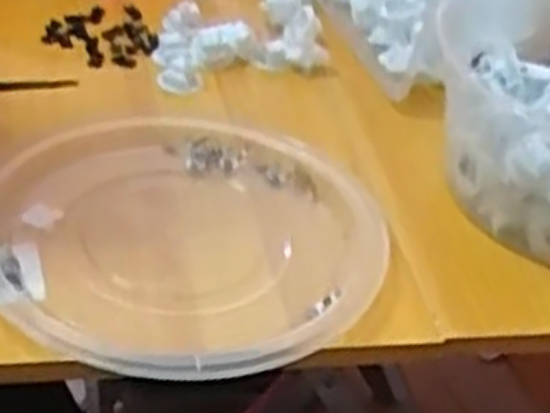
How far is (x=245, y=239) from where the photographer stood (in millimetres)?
635

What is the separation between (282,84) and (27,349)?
1.142 ft

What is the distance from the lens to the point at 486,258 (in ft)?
2.211

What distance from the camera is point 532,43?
0.809 m

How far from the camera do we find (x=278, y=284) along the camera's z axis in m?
0.597

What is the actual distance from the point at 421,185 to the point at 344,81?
0.479ft

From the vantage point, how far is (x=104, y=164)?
68.9 centimetres

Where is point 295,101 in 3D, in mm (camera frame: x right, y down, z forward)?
(15, -78, 816)

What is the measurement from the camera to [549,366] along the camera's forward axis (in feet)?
3.699

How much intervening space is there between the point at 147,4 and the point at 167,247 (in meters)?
0.352

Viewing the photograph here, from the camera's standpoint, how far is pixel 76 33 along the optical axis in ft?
2.739

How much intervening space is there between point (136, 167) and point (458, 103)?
0.205m

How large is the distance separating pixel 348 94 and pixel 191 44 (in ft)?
0.403

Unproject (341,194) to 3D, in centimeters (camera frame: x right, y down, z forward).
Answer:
(4.1, -0.7, 69.0)

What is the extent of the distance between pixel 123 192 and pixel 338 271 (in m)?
0.149

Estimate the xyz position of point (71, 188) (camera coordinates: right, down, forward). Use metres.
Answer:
(-0.126, -0.011, 0.667)

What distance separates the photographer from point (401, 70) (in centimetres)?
81.1

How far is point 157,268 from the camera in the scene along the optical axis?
2.036ft
